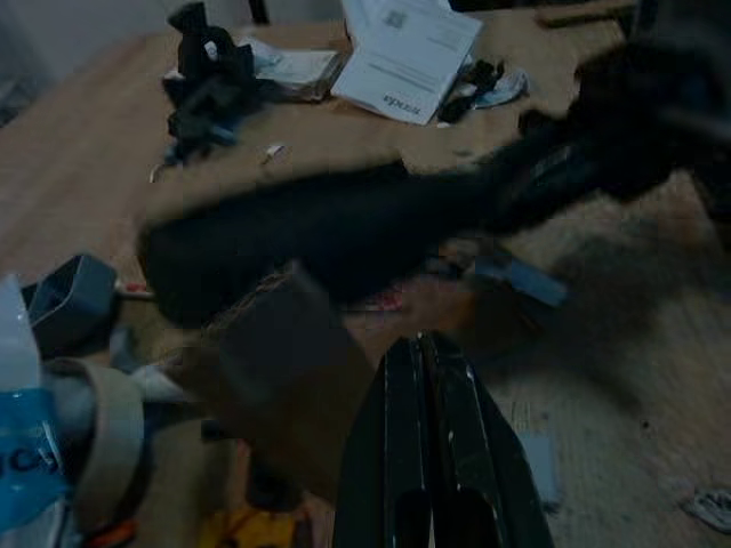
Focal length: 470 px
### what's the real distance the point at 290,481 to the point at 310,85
14.7 inches

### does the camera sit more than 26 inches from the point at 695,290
no

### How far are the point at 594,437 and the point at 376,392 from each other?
7.5 inches

